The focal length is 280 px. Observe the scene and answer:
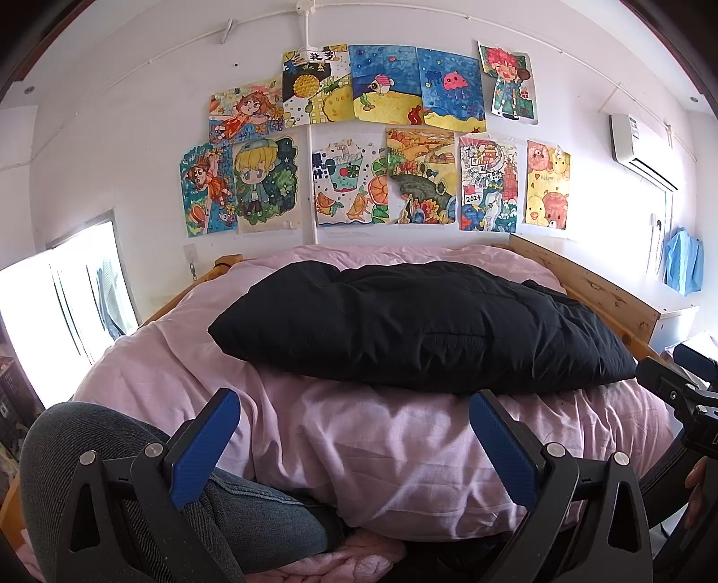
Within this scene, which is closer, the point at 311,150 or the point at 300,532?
the point at 300,532

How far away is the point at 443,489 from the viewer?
0.203 metres

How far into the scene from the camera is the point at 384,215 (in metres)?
0.958

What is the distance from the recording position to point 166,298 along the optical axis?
44.04 inches

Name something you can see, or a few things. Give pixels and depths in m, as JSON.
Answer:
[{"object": "puffy black quilted jacket", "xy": [418, 328], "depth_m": 0.228}, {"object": "pink-covered bed", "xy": [395, 449], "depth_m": 0.223}]

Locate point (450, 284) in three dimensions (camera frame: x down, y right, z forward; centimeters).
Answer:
(-2.9, 10.1, 27.6)

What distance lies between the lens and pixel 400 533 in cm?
21.0

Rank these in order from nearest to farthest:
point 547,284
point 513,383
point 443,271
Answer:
point 513,383
point 443,271
point 547,284

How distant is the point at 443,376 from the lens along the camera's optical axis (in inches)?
9.24

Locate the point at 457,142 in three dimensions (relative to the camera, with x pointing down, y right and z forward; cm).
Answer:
(-62.0, 37.9, 82.7)

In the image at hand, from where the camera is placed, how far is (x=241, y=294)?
561 millimetres

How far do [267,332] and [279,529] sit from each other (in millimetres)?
173

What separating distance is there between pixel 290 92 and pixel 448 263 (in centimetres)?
88.0

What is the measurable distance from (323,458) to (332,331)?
0.119m

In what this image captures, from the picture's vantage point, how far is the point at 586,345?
0.228 meters

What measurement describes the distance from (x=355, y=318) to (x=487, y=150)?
992mm

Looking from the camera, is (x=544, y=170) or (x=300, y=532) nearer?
(x=300, y=532)

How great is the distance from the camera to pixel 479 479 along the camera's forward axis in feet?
0.688
